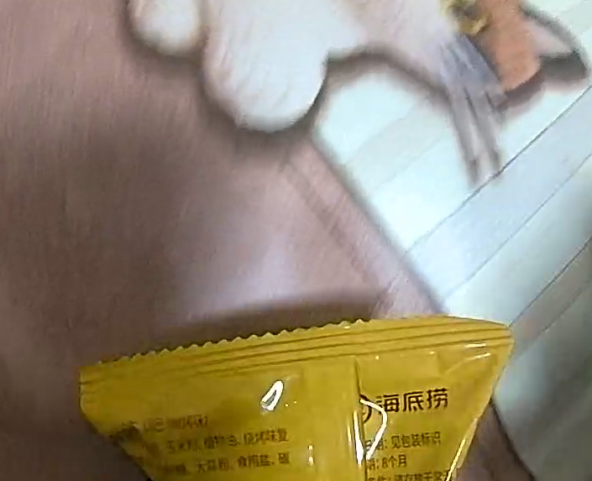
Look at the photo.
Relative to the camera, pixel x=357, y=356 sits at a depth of 8.2 cm.
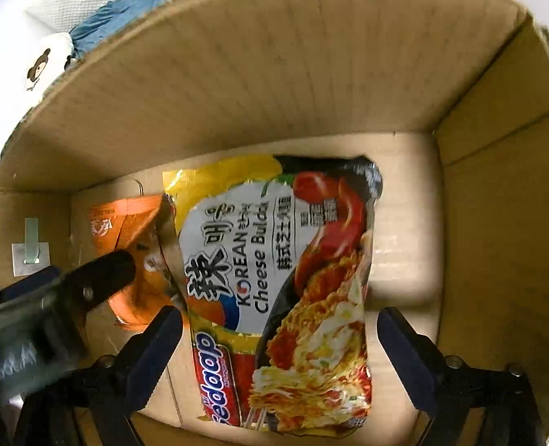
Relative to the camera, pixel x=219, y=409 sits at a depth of 11.9 cm.
